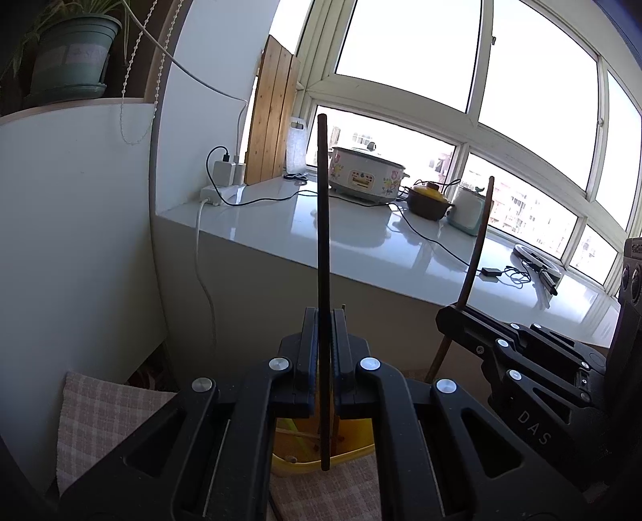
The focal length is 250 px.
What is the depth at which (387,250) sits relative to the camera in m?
0.452

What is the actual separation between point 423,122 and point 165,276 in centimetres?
97.7

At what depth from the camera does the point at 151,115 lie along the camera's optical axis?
28.1 centimetres

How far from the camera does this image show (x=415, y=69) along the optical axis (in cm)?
73.9

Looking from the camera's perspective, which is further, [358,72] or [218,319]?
[358,72]

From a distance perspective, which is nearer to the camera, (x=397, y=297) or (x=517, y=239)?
(x=397, y=297)

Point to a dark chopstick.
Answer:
(323, 225)

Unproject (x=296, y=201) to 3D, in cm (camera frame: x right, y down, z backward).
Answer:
(-5.6, -13.6, -58.2)

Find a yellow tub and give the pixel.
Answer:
(353, 451)

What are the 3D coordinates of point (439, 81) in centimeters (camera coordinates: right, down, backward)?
(48.6, -72.6, -73.6)

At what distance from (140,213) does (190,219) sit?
103 millimetres

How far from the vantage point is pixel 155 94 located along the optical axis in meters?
0.262

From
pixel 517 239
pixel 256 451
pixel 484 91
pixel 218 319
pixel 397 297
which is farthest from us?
pixel 517 239

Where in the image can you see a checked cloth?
(104, 405)

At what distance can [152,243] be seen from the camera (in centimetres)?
40.3

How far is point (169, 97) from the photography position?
0.965ft

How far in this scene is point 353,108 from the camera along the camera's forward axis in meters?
0.845

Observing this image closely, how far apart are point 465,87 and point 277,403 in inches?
46.09

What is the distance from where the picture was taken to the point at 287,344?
9.4 cm

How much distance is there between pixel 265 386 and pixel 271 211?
1.464 ft
